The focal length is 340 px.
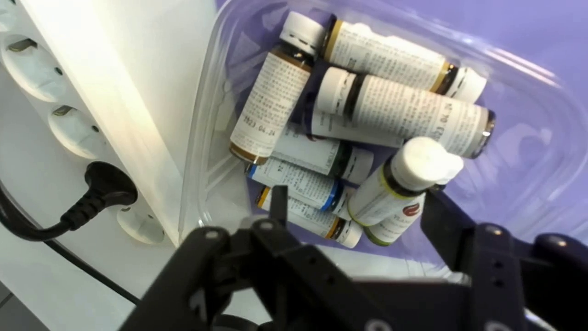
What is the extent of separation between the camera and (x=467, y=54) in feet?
0.538

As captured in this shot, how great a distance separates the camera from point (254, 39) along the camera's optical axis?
188mm

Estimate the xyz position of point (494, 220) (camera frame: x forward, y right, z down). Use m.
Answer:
(0.225, 0.132, 0.036)

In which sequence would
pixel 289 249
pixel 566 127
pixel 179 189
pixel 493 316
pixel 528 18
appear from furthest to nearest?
pixel 179 189, pixel 566 127, pixel 528 18, pixel 289 249, pixel 493 316

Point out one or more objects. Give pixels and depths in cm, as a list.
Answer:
- tub (195,151): 25.2 cm

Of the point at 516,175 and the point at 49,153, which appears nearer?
the point at 516,175

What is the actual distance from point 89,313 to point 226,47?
0.514 metres

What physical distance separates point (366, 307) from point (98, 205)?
205mm

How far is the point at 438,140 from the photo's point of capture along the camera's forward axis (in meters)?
0.149

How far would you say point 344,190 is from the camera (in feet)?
0.686

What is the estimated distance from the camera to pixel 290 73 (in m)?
0.162

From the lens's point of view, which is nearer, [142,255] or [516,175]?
[516,175]

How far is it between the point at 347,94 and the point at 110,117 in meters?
0.153

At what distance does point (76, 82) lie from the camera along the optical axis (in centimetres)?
19.4

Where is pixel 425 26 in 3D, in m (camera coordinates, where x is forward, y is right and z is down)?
(0.163, 0.063, -0.068)

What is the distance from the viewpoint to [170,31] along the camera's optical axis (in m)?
0.201

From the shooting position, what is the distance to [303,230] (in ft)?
0.874

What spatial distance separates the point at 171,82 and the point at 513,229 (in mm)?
247
